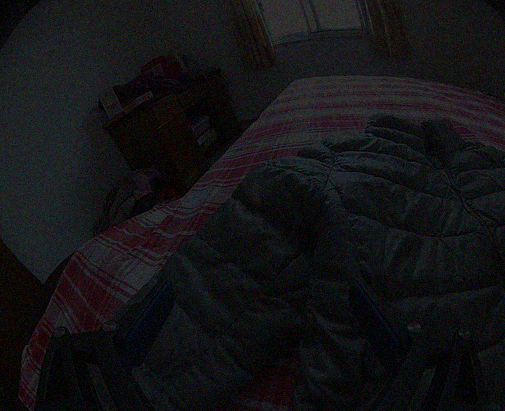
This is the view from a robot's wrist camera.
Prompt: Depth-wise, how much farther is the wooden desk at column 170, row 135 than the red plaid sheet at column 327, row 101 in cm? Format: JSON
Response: {"answer_cm": 77.5}

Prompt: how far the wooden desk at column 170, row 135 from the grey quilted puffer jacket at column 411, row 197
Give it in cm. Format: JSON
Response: {"answer_cm": 150.4}

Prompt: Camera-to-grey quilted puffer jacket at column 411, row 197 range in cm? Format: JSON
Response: {"answer_cm": 17.6}

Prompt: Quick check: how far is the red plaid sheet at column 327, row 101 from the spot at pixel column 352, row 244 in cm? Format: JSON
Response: {"answer_cm": 62.0}

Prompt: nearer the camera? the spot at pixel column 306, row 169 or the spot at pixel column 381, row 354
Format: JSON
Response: {"answer": "spot at pixel column 381, row 354"}

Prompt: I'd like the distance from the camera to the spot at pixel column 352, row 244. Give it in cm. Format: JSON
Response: {"answer_cm": 14.0}

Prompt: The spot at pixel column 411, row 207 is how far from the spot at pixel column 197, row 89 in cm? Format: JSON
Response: {"answer_cm": 188.5}

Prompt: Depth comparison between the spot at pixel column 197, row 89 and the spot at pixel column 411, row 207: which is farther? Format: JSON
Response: {"answer": "spot at pixel column 197, row 89"}

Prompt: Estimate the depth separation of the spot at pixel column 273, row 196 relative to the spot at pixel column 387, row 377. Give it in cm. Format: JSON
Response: {"answer_cm": 14.2}

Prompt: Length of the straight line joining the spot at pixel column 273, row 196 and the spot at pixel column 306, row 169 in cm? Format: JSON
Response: {"answer_cm": 4.8}

